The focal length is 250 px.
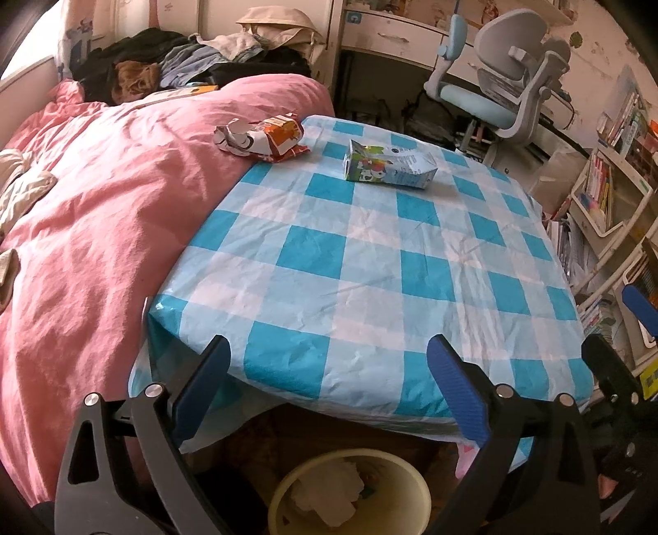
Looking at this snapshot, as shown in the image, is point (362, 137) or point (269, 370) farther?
point (362, 137)

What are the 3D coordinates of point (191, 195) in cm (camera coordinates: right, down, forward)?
(-14.4, -7.6, 23.3)

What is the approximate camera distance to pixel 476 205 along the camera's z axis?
1.103 ft

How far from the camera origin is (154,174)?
21.1cm

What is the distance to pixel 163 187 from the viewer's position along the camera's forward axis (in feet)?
0.685

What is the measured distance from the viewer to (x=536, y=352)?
0.182 meters

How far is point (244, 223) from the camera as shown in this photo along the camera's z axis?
23.9 centimetres

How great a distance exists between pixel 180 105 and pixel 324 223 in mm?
407

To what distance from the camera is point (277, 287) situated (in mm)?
199

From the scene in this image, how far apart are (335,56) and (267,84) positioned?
1.695ft

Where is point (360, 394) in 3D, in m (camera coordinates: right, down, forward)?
(0.023, 0.087, 0.158)

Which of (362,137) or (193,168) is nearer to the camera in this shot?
(193,168)

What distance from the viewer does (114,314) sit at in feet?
0.472

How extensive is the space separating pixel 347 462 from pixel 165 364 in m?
0.263

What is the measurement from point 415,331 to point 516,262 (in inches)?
8.02

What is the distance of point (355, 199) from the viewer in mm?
292

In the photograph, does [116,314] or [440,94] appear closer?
[116,314]

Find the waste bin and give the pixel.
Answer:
(350,490)
